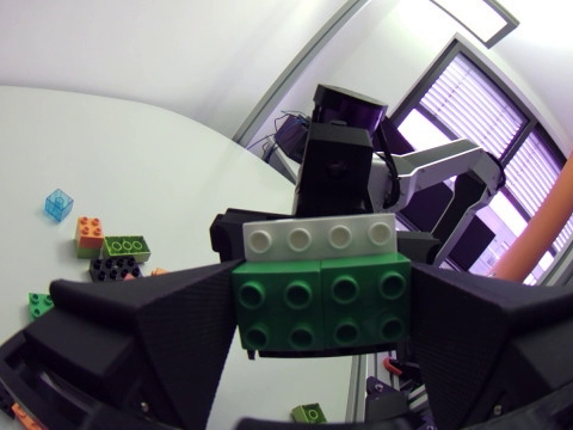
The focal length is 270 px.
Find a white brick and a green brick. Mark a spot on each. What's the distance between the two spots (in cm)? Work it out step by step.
White brick: at (324, 237), depth ~ 11.4 cm
Green brick: at (328, 298), depth ~ 9.7 cm
Gap in the image plane ~ 2.1 cm
Depth gap = 11.4 - 9.7 = 1.7 cm
Distance = sqrt(gap in the image plane**2 + depth gap**2) = sqrt(2.1**2 + 1.7**2) = 2.7 cm
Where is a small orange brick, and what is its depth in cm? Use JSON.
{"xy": [92, 229], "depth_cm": 22.6}
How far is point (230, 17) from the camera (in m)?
0.777
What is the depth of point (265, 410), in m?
0.235
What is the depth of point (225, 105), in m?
1.189
